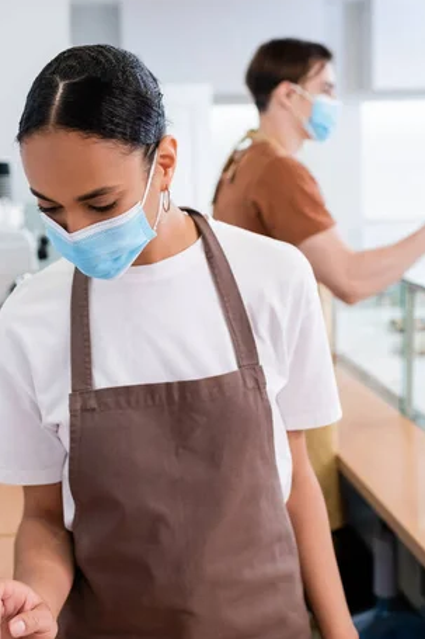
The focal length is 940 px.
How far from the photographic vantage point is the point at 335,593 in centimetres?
124

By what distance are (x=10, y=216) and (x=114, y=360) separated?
199 centimetres

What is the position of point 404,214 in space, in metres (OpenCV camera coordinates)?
(1.45, -0.79, 7.10)

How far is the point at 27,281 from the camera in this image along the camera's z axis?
117 centimetres

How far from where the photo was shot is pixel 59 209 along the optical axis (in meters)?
1.03

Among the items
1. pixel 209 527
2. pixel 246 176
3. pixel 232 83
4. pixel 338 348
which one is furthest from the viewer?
pixel 232 83

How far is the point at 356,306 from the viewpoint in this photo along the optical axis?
3.10 metres

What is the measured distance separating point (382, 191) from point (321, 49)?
498 centimetres

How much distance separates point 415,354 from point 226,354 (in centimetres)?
159

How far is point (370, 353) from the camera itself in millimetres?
3096

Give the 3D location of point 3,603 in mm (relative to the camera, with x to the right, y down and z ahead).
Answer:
(-211, 286, 946)

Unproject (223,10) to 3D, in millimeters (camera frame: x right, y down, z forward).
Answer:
(78, -2139, 6520)

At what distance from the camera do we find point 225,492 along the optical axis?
3.69ft

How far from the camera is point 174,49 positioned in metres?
6.52

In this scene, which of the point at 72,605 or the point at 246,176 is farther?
the point at 246,176

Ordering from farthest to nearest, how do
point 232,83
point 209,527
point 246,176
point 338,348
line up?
point 232,83 > point 338,348 > point 246,176 > point 209,527

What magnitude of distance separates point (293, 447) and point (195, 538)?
8.2 inches

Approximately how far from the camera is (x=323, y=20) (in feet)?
21.9

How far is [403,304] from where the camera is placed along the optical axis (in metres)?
2.66

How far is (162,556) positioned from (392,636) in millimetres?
1332

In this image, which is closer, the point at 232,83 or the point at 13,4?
the point at 13,4

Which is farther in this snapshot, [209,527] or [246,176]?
[246,176]

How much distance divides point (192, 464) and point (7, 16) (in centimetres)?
303
